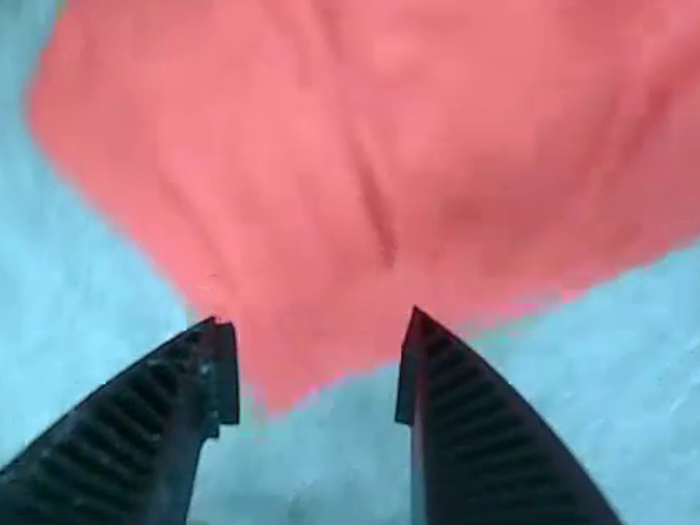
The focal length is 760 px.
pixel (616, 37) camera depth (centimeters) ... 15.9
pixel (261, 447) camera depth (centimeters) ... 23.6
pixel (432, 12) camera depth (centimeters) ... 15.6
pixel (224, 212) camera depth (centimeters) ... 18.7
pixel (672, 520) camera depth (centimeters) ... 24.7
